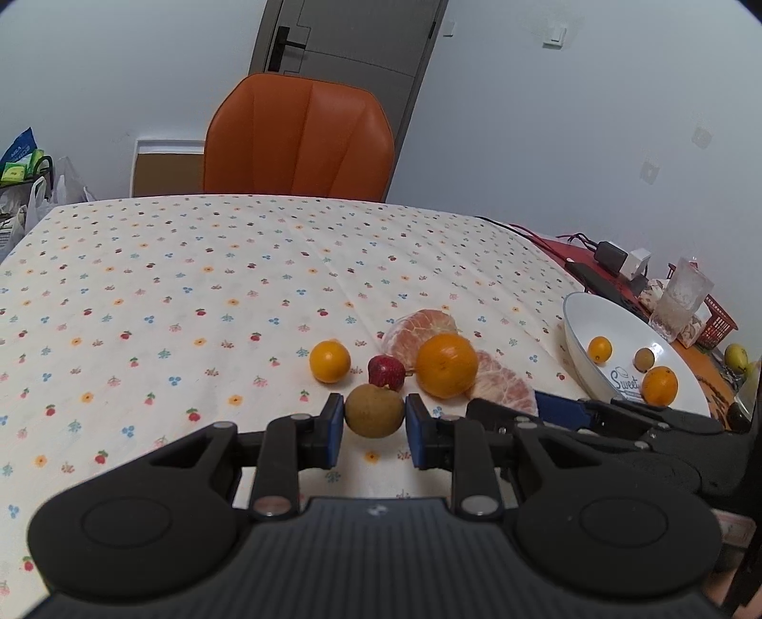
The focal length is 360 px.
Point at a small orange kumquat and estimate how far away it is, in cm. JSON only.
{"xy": [330, 361], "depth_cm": 19.6}
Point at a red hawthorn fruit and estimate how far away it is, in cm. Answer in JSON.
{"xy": [386, 372], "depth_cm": 19.7}
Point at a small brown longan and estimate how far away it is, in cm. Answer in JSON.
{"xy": [374, 411], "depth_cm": 14.6}
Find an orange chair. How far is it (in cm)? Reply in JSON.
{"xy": [298, 138], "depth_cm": 81.8}
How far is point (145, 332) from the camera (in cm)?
19.0
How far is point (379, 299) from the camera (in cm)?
28.9
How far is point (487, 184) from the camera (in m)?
1.257
